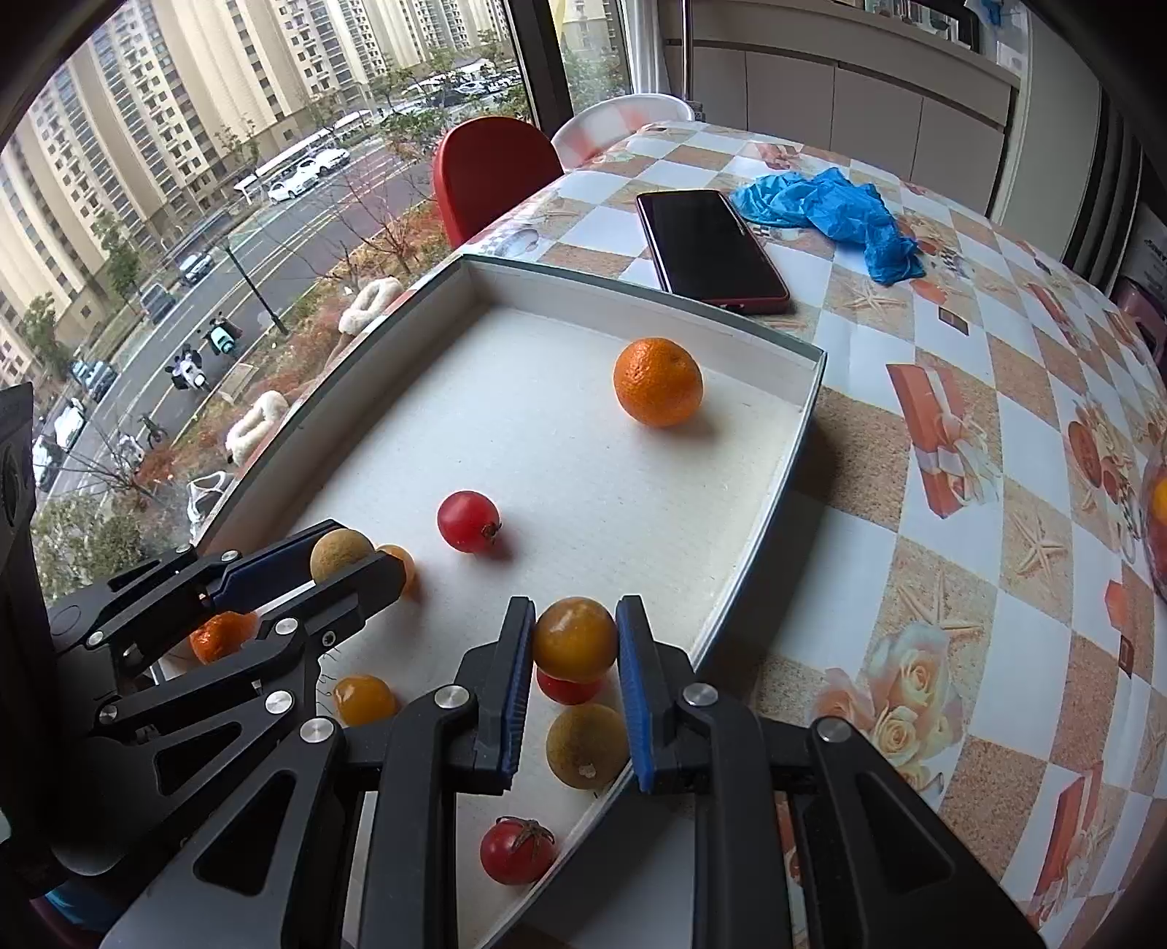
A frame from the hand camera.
1. Edge to edge, how wide is the large orange mandarin at (x=658, y=377)? In centimeters, please. Digits only.
3.6
2. Is it the large orange mandarin at (x=658, y=377) or the phone that's closer to the camera?
large orange mandarin
